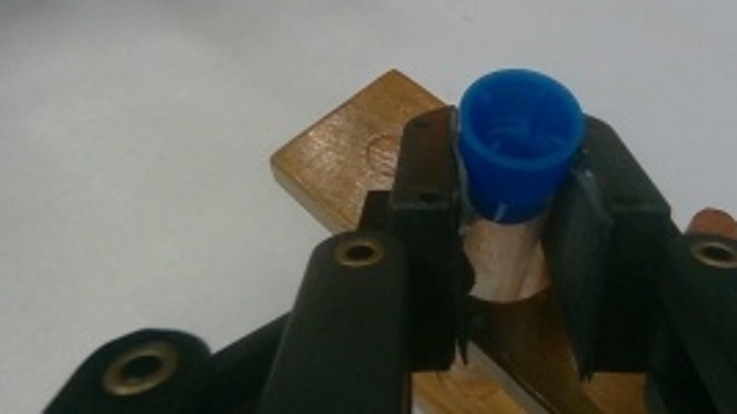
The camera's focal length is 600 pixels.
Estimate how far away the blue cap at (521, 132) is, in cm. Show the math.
Real span: about 2.2 cm
Edge pixels: (521, 70), (521, 219)
Apparent span = 219 - 70 = 149 px
Depth = focal length * real span / apparent span = 600 * 2.2 / 149 = 8.9 cm
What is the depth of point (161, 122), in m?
0.234
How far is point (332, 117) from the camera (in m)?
0.126
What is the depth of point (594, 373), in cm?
7.7
